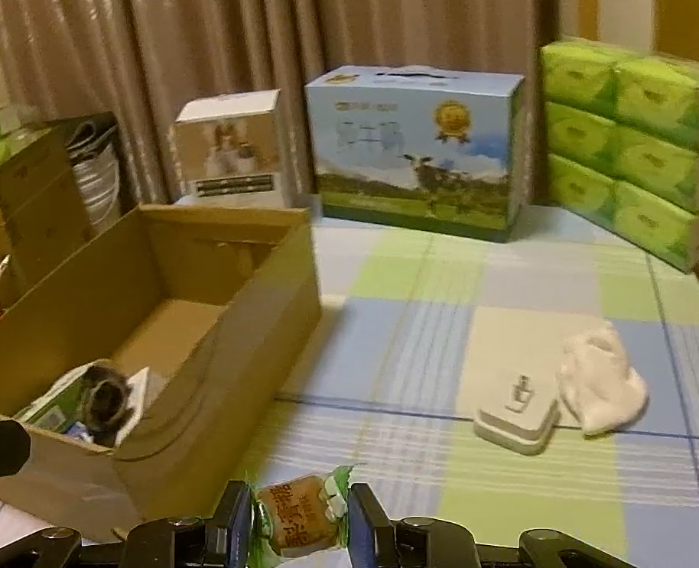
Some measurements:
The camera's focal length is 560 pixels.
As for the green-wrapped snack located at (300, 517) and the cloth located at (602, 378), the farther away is the cloth.
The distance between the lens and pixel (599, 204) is 76.0 cm.
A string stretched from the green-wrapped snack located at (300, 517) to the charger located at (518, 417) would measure 35.9 cm.
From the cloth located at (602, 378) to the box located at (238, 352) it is 31.3 cm.
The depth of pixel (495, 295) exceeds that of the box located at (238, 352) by 20.1 cm.
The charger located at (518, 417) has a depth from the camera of 44.8 cm.
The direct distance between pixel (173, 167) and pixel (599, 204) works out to 144.0 cm.
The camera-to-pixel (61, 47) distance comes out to 170.6 cm.
